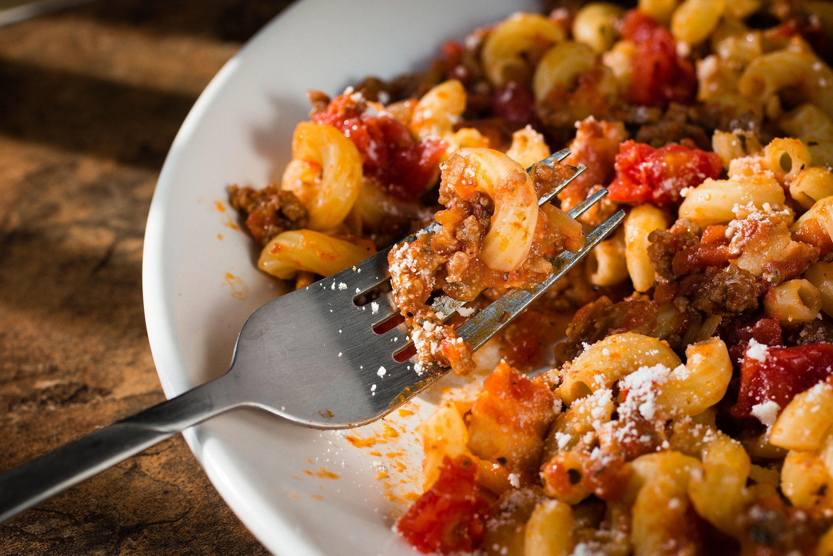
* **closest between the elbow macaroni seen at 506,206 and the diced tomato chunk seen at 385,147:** the elbow macaroni
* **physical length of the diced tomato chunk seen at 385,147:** 1 inch
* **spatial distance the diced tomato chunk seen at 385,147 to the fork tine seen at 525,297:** 2 inches
